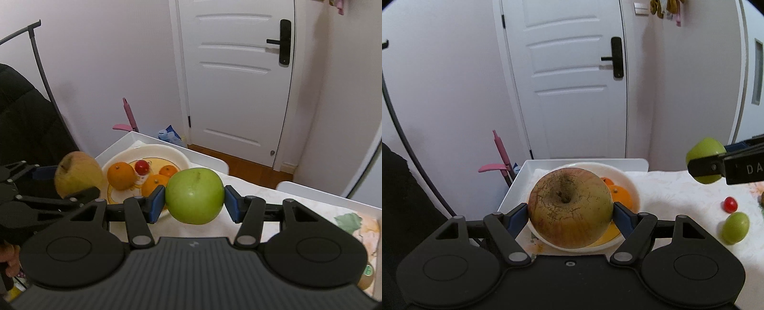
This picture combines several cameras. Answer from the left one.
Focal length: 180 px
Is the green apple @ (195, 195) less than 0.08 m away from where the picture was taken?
no

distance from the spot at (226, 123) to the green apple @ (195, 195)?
It's about 1.260 m.

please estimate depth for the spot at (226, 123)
Depth: 1.333 m.

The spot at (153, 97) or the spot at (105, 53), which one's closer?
The spot at (105, 53) sits closer.

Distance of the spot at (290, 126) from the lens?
1.058 m, roughly.

